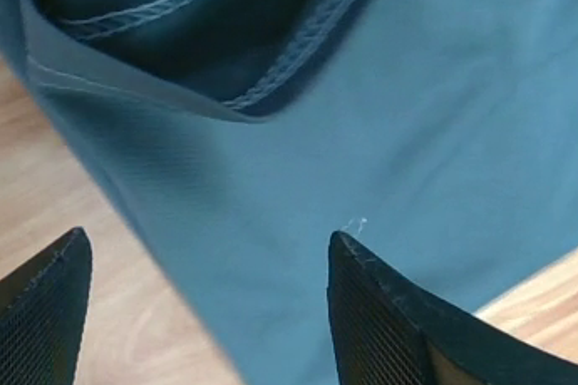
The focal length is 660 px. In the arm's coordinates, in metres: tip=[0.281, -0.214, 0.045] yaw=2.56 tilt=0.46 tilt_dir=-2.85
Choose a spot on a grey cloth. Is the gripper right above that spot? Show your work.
Grey cloth: pixel (526, 71)
Spot straight below the gripper: (182, 203)
Error right in the image ≈ 0.109 m
Error up in the image ≈ 0.020 m
Image right, in the arm's axes = (cos(yaw), sin(yaw)) = (cos(2.56), sin(2.56)) = (-0.836, 0.549)
Image up, in the arm's axes = (-sin(yaw), cos(yaw)) = (-0.549, -0.836)
Move = error right × image right + error up × image up = 0.109 × (-0.836, 0.549) + 0.020 × (-0.549, -0.836) = (-0.102, 0.043) m
Goal = tip + move = (0.281, -0.214) + (-0.102, 0.043) = (0.179, -0.171) m
Distance to move = √((-0.102)² + 0.043²) = 0.111 m
Lined up (within 0.02 m)? 0.111 ≥ 0.02, so no
